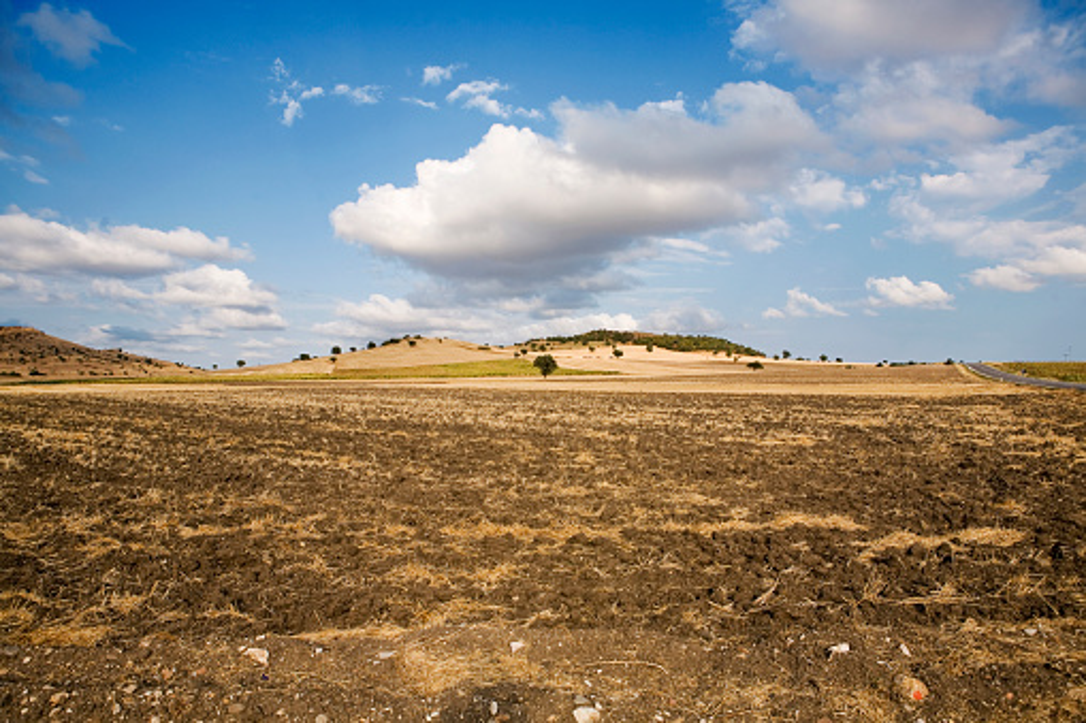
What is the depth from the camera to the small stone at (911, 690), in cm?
565.2
